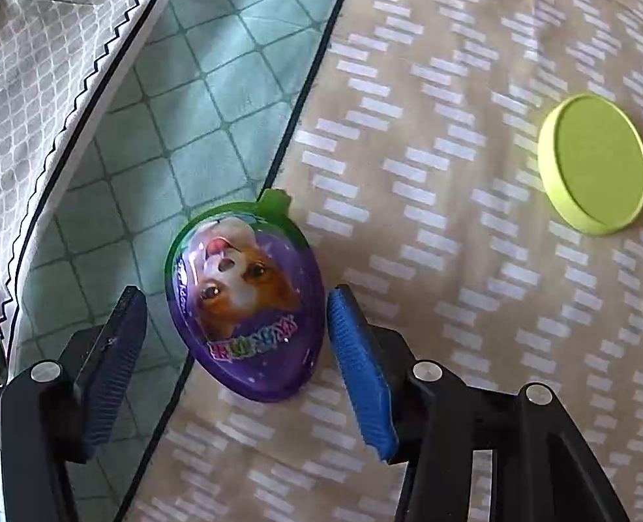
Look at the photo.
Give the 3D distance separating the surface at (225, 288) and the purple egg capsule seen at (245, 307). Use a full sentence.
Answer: Measured point to point, the surface at (225, 288) and the purple egg capsule seen at (245, 307) are 0.8 cm apart.
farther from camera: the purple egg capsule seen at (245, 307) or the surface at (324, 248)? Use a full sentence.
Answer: Depth comparison of the purple egg capsule seen at (245, 307) and the surface at (324, 248): the farther is the surface at (324, 248).
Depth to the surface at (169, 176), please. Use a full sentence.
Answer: The distance between the lens and the surface at (169, 176) is 14.6 cm.
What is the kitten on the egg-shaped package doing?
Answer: The animal pictured on the package is a puppy, not a kitten.
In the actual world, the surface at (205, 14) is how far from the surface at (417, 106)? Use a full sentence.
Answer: The actual distance between the surface at (205, 14) and the surface at (417, 106) is close to 10.2 cm.
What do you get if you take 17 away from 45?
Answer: Taking 17 away from 45 leaves 28.
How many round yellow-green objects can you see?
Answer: Just one.
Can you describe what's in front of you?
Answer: A shiny egg-shaped package with a puppy picture on it sits between my two gripper fingers. It rests where a teal quilted-looking cloth meets a tan one with rows of pale dashes. A round yellow-green object lies off to the right, and a pale patterned cloth with a dark border shows at the top left.
